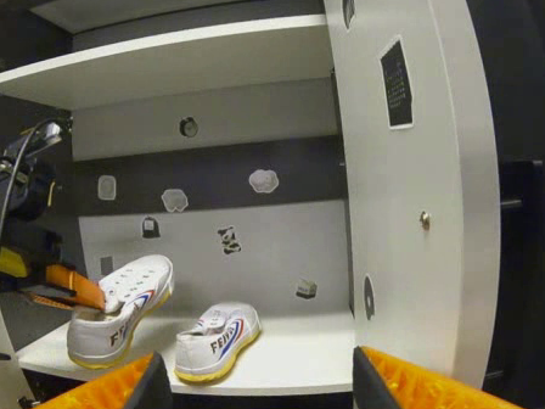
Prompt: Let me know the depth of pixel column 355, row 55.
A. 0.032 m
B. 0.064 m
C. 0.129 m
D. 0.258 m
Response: D. 0.258 m

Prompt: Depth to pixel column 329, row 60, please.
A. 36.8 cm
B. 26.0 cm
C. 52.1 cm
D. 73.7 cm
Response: C. 52.1 cm

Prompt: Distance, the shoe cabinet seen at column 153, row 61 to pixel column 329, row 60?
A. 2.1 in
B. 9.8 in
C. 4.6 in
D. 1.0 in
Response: B. 9.8 in

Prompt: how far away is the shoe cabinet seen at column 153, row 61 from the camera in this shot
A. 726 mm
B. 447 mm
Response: B. 447 mm

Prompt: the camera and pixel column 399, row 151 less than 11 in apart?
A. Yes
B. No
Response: A. Yes

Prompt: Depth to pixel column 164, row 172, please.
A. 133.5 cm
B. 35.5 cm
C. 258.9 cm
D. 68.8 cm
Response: D. 68.8 cm

